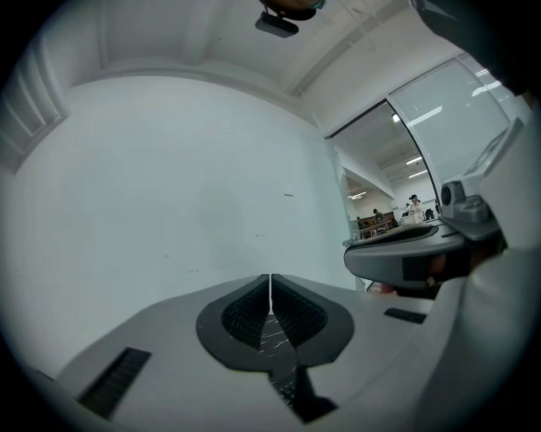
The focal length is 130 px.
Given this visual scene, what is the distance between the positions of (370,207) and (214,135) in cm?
766.9

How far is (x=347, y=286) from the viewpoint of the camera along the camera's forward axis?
113.3 centimetres

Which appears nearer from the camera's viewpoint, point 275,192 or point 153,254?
point 153,254

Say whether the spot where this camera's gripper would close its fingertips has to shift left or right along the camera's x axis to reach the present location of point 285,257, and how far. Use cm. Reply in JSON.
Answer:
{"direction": "right", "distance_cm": 9.4}

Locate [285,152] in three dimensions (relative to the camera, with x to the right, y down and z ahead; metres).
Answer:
(0.134, -0.537, 1.035)

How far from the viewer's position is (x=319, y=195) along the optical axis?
115.6 cm

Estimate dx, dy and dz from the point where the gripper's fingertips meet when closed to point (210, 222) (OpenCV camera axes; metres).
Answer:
(-0.310, -0.011, 0.511)

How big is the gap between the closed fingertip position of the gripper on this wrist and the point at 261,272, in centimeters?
65.9

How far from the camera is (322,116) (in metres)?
1.599

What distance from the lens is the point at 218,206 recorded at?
2.162ft

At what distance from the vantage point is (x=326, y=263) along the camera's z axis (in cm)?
101.3

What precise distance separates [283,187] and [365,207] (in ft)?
23.552

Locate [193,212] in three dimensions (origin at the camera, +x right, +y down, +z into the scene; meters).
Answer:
(-0.383, -0.010, 0.584)

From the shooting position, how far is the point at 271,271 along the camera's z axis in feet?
2.403

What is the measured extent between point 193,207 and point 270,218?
0.459m

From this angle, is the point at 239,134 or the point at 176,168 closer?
the point at 176,168

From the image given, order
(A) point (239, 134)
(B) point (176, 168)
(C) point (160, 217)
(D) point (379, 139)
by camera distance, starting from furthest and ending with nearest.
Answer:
(D) point (379, 139) → (A) point (239, 134) → (B) point (176, 168) → (C) point (160, 217)

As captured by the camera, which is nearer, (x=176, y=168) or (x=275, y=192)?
(x=176, y=168)

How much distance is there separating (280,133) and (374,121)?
127.87 inches

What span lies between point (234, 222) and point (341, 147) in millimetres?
2801

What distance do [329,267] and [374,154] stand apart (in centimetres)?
503.1

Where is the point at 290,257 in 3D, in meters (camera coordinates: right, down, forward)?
(0.139, 0.294, 0.827)

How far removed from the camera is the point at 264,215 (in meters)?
0.794

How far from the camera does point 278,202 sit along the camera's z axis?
0.878 m

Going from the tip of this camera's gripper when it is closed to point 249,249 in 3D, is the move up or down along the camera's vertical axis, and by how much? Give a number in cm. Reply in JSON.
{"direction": "down", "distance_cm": 14.5}

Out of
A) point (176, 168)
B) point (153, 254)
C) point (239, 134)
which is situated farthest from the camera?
point (239, 134)

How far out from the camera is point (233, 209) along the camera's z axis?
70.1cm
